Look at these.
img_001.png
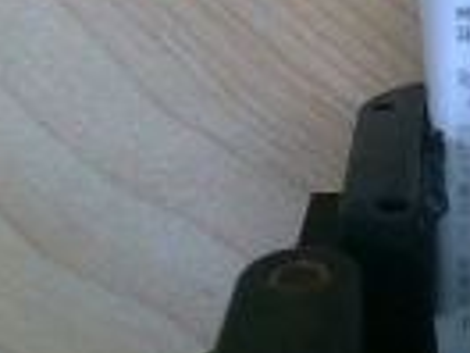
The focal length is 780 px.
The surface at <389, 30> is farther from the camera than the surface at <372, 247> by 3.9 cm.
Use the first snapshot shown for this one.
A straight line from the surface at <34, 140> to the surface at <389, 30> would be 5.3 cm long.
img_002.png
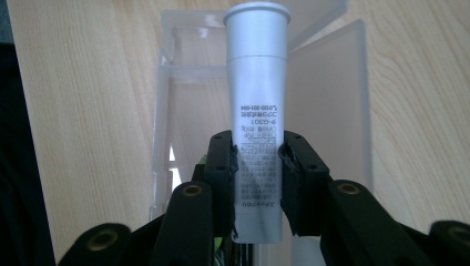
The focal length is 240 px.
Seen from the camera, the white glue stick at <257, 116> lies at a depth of 8.6 cm.
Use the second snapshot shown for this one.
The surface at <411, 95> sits 18.4 cm from the camera.
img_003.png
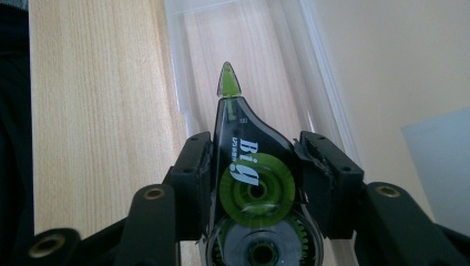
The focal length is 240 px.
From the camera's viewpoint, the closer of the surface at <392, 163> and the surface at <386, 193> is the surface at <386, 193>.
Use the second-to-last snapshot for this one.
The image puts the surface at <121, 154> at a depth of 17.9 cm.
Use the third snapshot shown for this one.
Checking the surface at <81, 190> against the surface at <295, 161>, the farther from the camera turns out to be the surface at <81, 190>.
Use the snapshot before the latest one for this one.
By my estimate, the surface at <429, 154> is 17.8 cm from the camera.
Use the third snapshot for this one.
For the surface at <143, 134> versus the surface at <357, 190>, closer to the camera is the surface at <357, 190>.
